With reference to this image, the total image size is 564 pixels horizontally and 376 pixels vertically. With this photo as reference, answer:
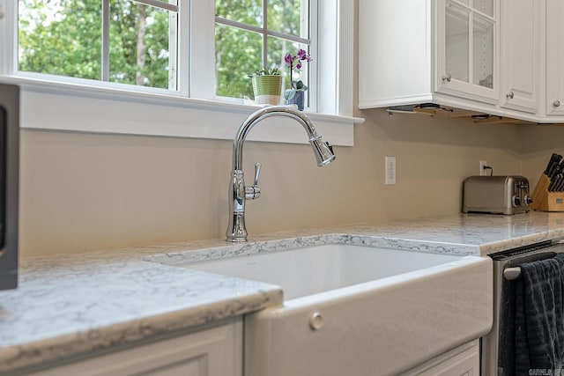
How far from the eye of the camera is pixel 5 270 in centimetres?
69

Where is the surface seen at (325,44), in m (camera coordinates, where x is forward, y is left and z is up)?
(1.93, -0.15, 0.51)

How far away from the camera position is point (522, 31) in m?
2.36

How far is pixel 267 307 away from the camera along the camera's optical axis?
81 cm

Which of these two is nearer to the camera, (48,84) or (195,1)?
(48,84)

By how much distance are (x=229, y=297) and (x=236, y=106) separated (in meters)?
0.83

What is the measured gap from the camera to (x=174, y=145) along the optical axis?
141 cm

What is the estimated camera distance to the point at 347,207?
1946 millimetres

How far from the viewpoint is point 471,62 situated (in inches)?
79.1

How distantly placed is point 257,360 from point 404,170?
154 cm

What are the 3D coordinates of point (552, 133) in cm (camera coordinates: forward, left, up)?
(294, -147, 30)

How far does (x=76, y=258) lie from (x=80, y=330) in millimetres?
554

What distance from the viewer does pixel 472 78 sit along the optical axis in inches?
79.5

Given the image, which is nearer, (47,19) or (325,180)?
(47,19)

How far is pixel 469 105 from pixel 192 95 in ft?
3.46

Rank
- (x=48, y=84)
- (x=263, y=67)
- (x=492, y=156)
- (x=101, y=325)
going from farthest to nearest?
(x=492, y=156), (x=263, y=67), (x=48, y=84), (x=101, y=325)

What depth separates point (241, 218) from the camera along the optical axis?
4.72 ft

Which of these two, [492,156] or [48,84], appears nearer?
[48,84]

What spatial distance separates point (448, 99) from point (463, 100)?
0.11 meters

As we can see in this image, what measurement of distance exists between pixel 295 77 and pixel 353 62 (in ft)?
0.72

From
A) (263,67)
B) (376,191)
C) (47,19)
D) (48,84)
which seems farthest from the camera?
(376,191)

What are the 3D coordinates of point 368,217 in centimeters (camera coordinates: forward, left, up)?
(203, -32, -11)

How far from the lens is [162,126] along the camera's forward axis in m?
1.37
